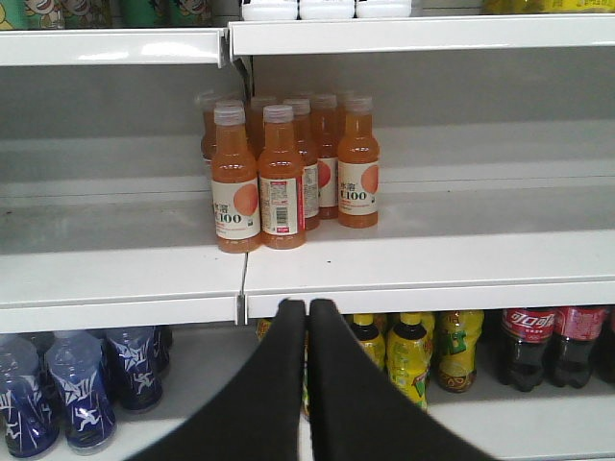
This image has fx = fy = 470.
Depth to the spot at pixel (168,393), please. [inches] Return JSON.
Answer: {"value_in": 32.7}
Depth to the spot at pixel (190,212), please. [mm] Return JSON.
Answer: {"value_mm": 811}
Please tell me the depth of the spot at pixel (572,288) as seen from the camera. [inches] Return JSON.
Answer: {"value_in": 22.9}
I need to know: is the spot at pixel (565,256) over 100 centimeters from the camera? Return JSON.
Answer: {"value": false}
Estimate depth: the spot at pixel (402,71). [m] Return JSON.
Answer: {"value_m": 0.818}
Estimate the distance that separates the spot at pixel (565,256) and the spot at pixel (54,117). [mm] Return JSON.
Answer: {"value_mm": 822}
